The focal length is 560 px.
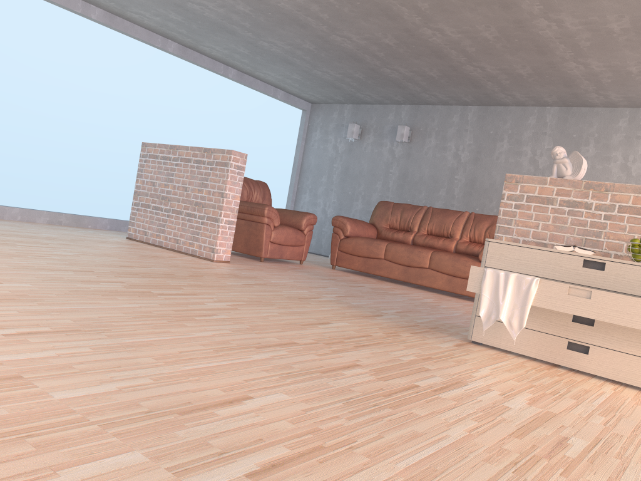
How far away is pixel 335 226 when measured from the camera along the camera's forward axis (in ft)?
22.1

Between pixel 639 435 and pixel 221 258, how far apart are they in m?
3.92

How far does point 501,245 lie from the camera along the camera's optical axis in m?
3.13

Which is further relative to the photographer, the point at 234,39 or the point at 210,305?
the point at 234,39

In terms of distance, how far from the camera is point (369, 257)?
252 inches

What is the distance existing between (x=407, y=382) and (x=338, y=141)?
7.19 m

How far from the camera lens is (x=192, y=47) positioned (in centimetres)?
718

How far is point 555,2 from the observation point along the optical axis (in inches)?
164

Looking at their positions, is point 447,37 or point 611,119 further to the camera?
point 611,119

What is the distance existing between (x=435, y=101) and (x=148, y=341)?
654 cm

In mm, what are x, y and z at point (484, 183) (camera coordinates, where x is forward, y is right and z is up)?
(7454, 2207, 769)

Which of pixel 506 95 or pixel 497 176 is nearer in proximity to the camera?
pixel 506 95

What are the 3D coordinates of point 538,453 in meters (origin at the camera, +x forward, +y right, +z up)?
(1.58, 0.62, -0.61)

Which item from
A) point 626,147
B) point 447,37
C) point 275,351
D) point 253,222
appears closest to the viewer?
point 275,351

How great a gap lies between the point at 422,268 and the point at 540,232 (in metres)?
2.60

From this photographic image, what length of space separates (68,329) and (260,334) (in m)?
0.80

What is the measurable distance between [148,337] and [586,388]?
194 centimetres

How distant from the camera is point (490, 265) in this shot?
10.4 feet

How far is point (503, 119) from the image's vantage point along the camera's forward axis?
290 inches

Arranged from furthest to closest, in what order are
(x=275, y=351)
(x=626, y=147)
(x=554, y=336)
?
(x=626, y=147) → (x=554, y=336) → (x=275, y=351)

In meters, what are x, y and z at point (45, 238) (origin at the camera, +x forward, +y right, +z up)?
(4.70, -2.33, 0.01)

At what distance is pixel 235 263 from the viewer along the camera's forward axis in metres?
5.36

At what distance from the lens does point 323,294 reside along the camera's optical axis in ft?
14.0
